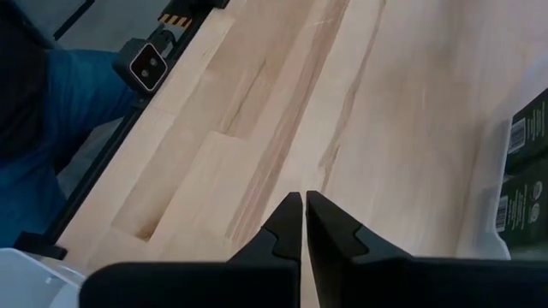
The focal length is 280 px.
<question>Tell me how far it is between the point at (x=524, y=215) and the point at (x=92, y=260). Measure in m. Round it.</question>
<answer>about 0.35m</answer>
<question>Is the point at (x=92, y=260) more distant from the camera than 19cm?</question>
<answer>yep</answer>
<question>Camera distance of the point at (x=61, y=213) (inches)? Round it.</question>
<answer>about 11in</answer>
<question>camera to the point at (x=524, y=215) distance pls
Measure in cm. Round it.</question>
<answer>about 18cm</answer>
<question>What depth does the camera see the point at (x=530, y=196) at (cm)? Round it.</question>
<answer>about 18cm</answer>
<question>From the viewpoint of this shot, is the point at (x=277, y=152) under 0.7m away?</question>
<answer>yep</answer>
